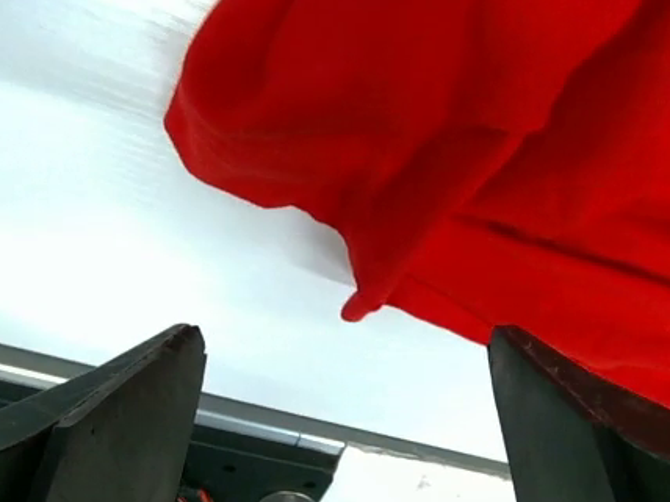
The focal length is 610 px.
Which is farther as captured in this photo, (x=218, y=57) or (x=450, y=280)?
(x=450, y=280)

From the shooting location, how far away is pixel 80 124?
0.194 meters

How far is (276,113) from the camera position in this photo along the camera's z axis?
167mm

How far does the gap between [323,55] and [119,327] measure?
0.473ft

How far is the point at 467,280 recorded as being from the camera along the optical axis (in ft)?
0.723

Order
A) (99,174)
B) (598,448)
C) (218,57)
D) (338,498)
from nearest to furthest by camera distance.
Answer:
(598,448) < (218,57) < (99,174) < (338,498)

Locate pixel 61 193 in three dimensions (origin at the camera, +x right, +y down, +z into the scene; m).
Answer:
(-0.091, -0.019, 0.210)

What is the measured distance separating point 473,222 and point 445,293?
0.033m

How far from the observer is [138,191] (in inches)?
8.21

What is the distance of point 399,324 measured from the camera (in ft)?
0.792

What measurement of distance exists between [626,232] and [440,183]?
0.239 ft

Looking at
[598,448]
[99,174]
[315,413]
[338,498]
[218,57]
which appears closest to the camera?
[598,448]

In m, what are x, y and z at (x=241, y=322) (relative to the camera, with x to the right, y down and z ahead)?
(-0.037, 0.028, 0.244)

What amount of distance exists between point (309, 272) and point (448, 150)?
75mm

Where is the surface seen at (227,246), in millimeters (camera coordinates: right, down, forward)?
(-38, -2, 221)

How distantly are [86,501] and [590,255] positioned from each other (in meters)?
0.178

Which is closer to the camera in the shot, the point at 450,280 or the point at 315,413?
the point at 450,280

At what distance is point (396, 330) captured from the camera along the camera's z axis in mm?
244

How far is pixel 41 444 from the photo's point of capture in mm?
81

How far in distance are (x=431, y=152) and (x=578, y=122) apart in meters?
0.042

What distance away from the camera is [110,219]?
8.50 inches

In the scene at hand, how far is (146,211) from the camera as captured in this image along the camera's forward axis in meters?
0.213

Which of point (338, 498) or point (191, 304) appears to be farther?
point (338, 498)
